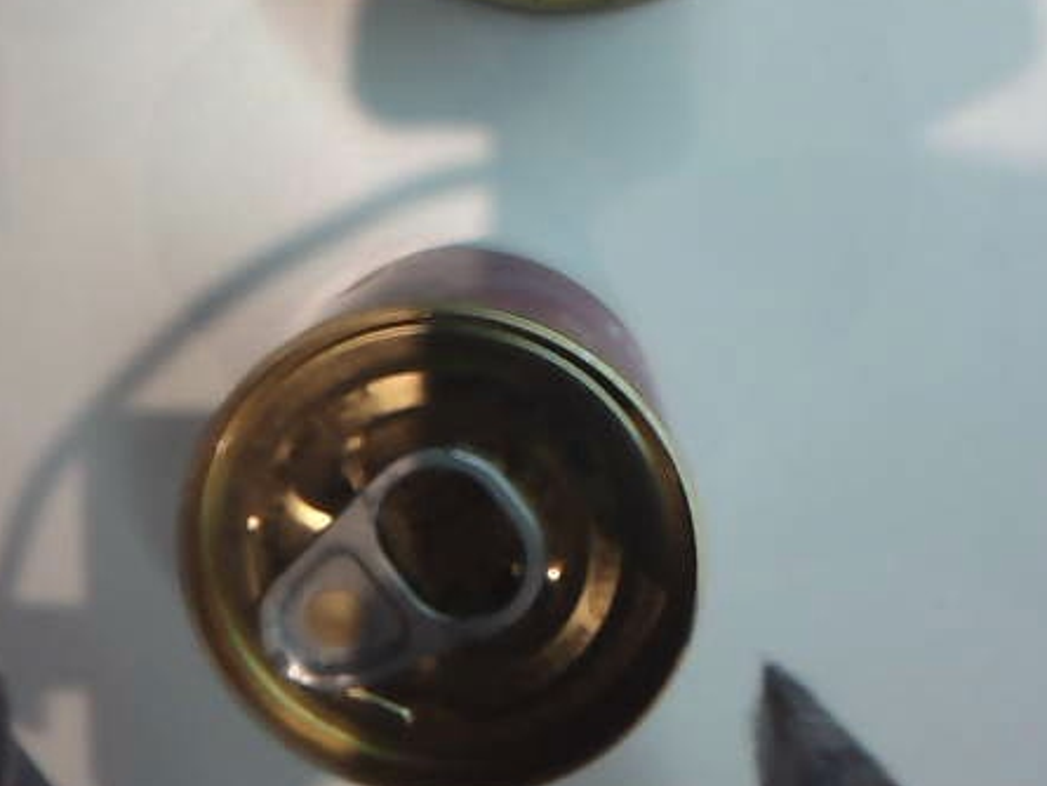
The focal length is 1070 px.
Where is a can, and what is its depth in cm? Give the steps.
Pixel: (438, 551)
Opposite edges: (193, 616), (671, 453)
Size in the image = sqrt((671 - 193)^2 + (616 - 453)^2) = 505 px
True size ≈ 5.3 cm
Distance from the camera = focal length * true size / size in the image = 1070 * 5.3 / 505 = 11.2 cm
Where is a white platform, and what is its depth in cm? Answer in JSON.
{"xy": [83, 95], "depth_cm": 14.4}
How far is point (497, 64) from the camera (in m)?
0.139
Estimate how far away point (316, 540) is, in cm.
11.2
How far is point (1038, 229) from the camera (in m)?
0.138
